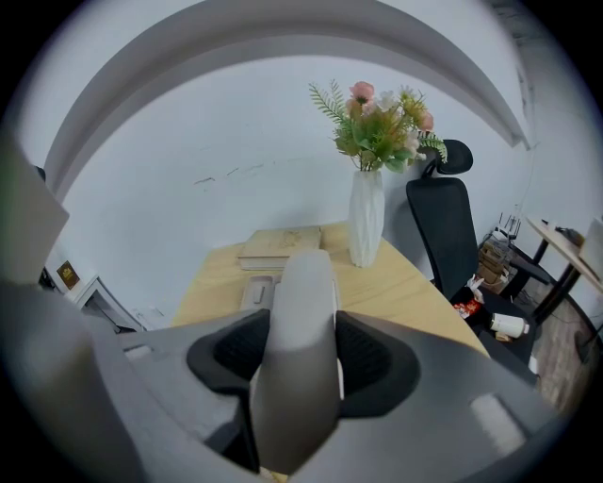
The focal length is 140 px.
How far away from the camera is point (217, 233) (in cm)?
49.7

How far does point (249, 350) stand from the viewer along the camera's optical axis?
0.07 m

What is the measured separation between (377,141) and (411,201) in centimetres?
31.0

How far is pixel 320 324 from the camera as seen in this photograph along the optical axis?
0.307 feet

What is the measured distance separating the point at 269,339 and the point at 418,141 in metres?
0.30

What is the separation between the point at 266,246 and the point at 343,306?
24.9 cm

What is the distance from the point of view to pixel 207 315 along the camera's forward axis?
0.890 ft

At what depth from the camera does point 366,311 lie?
232mm

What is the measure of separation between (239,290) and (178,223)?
0.39 meters

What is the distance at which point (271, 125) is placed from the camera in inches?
14.04

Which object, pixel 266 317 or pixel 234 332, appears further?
pixel 266 317

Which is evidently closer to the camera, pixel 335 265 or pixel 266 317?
pixel 266 317

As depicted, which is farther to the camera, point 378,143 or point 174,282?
point 174,282

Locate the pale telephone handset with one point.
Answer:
[304, 280]

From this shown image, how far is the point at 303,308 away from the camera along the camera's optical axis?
0.10m

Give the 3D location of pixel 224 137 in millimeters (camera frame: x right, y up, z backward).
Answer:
(-238, 317, -348)

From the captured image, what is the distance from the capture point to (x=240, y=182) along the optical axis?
0.43 meters

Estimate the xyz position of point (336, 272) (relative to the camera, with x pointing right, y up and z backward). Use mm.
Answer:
(82, -75, -330)
